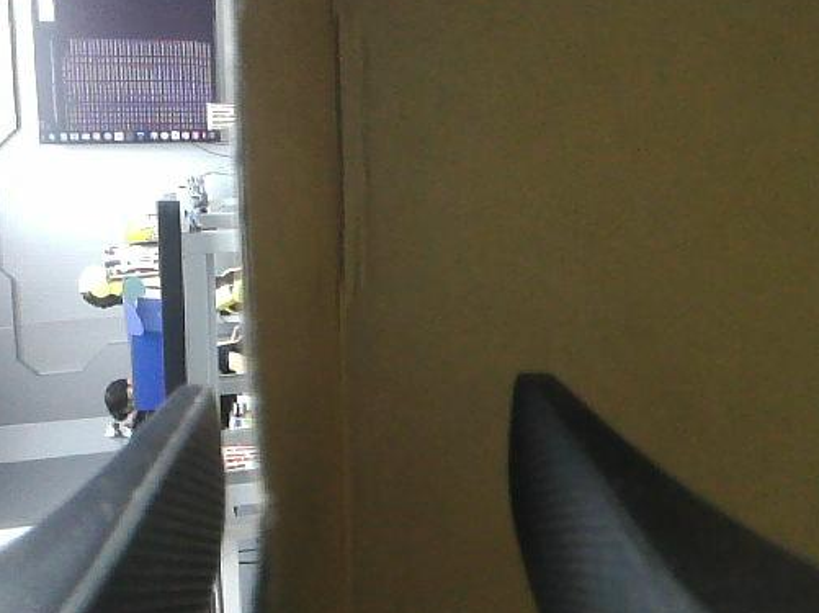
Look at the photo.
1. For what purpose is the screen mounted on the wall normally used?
Displaying visual information
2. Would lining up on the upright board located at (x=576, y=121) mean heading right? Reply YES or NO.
YES.
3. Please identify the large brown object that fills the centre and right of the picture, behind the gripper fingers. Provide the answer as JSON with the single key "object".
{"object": "cardboard box"}
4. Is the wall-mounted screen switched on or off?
Switched on
